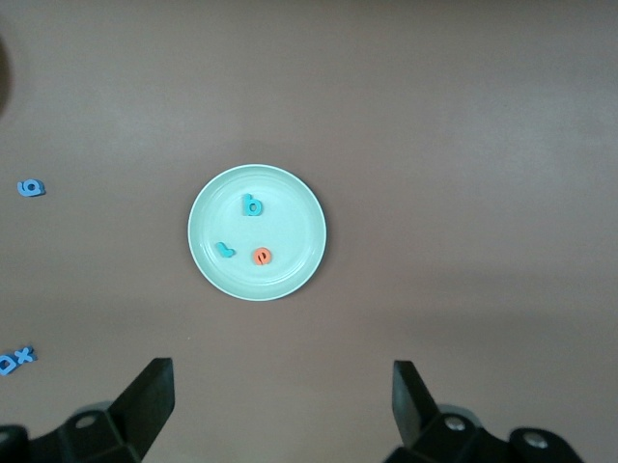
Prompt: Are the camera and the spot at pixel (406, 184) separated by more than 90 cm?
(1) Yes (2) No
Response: (2) No

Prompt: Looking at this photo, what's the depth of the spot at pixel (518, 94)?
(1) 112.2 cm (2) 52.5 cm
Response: (2) 52.5 cm

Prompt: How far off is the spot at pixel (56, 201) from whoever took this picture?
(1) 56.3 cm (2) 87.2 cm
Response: (1) 56.3 cm

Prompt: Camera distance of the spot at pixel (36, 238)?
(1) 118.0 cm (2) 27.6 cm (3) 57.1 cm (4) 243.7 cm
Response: (3) 57.1 cm

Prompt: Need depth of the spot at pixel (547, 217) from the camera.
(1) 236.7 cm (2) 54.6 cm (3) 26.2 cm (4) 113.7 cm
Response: (2) 54.6 cm

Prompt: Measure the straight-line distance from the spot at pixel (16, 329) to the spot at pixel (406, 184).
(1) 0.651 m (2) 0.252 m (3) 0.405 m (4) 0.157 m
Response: (1) 0.651 m

